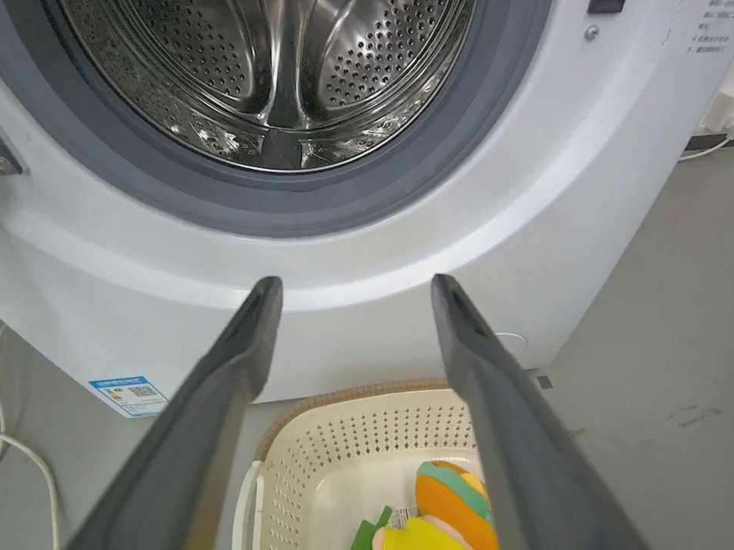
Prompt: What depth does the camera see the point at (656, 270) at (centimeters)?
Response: Approximately 68.8 cm.

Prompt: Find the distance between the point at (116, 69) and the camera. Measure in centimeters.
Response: Approximately 30.8 cm.

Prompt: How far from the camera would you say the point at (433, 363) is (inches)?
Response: Approximately 19.2 in.

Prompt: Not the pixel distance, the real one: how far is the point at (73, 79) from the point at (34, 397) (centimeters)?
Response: Approximately 57.5 cm.

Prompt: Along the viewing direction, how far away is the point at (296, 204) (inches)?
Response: Approximately 13.1 in.

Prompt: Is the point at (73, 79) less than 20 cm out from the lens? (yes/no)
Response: No.

